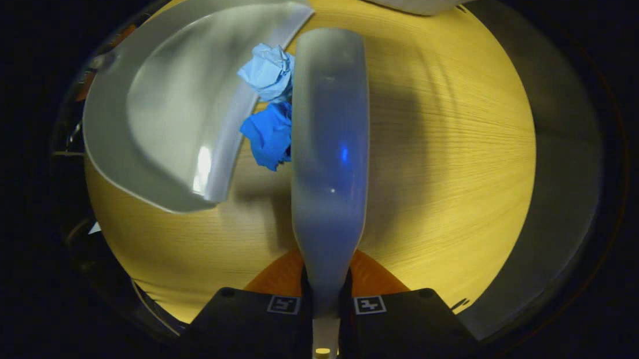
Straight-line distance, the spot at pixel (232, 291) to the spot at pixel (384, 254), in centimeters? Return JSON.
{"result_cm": 16.5}
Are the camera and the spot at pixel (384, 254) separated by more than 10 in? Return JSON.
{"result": false}
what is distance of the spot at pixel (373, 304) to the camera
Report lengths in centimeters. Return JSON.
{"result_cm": 6.1}
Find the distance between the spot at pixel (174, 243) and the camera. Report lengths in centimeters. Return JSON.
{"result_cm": 14.8}
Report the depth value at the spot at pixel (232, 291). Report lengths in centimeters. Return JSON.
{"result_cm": 6.8}
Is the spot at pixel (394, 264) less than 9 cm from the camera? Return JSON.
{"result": false}
